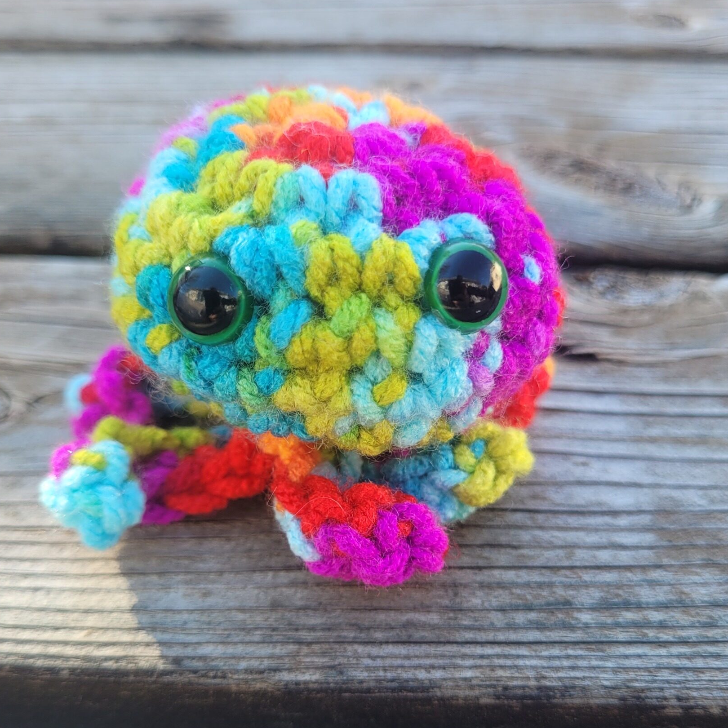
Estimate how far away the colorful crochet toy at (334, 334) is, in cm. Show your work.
Edge pixels: (70, 383), (551, 380)
True size: about 9.4 cm
Size in the image = sqrt((551 - 70)^2 + (383 - 380)^2) = 481 px
Focal length: about 860 px
Distance from the camera = focal length * true size / size in the image = 860 * 9.4 / 481 = 16.8 cm
